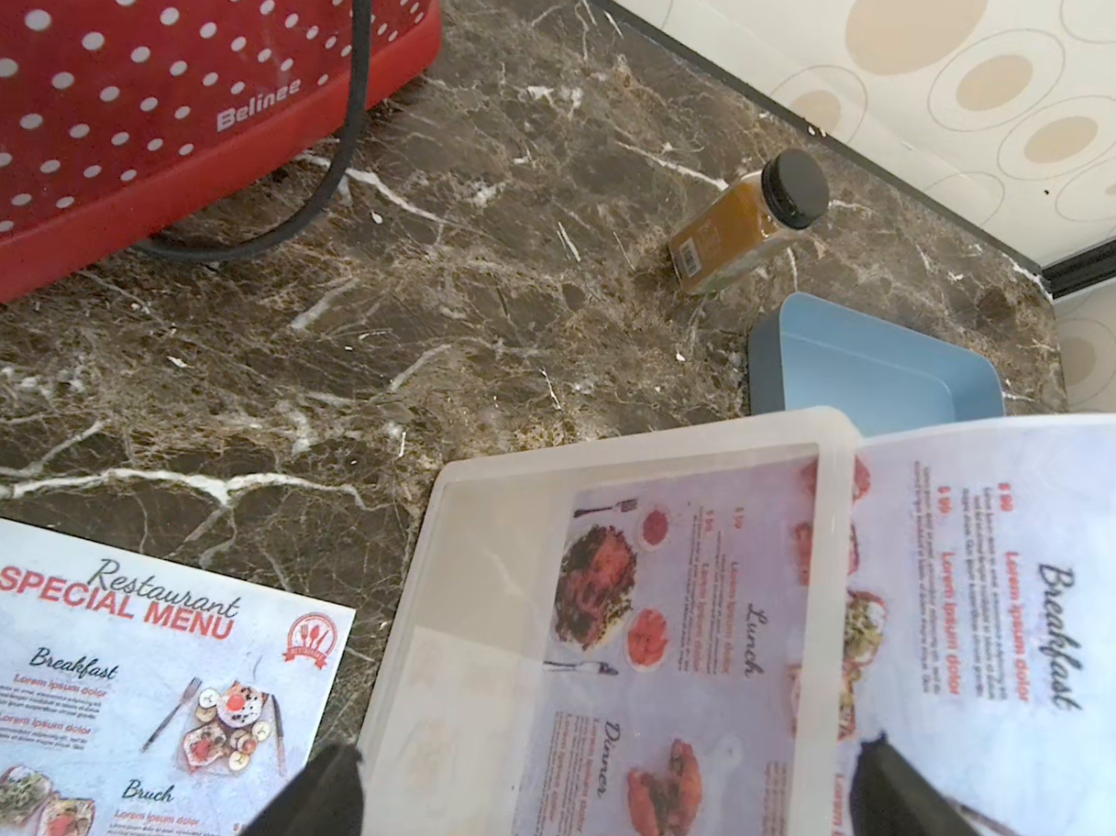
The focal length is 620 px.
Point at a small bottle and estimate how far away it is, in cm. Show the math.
Position in the image: (778, 199)
Endpoints: (680, 280), (818, 165)
Apparent size = sqrt((818 - 680)**2 + (280 - 165)**2) = 180 px
Physical size ~ 10.8 cm
Depth = focal length * physical size / apparent size = 620 * 10.8 / 180 = 37.2 cm
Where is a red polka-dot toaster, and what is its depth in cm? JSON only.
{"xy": [27, 66], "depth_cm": 17.5}
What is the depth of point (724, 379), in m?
0.442
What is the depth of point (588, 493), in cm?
23.3
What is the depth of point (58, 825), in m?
0.227
